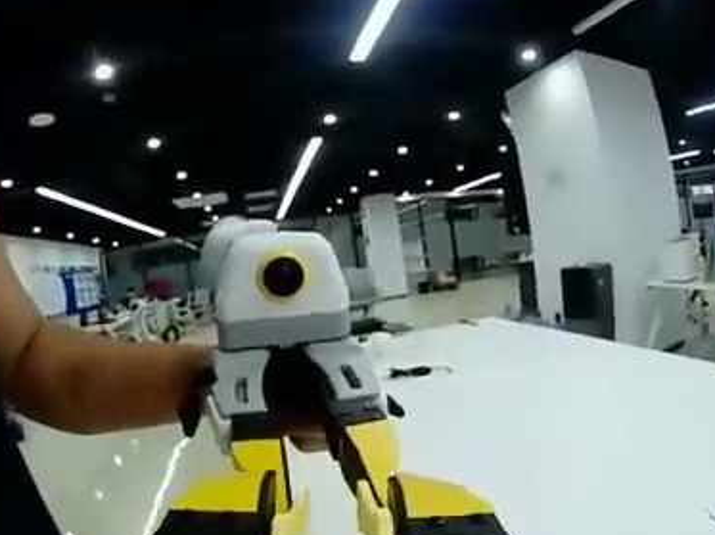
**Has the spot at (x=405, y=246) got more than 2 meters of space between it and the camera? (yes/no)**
yes

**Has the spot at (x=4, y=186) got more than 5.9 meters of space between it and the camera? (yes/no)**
no

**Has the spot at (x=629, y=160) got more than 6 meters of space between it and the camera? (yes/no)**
no

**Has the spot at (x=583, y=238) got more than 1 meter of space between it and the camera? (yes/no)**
yes

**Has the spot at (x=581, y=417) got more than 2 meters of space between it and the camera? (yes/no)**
no

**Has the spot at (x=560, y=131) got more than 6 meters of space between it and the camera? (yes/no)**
no

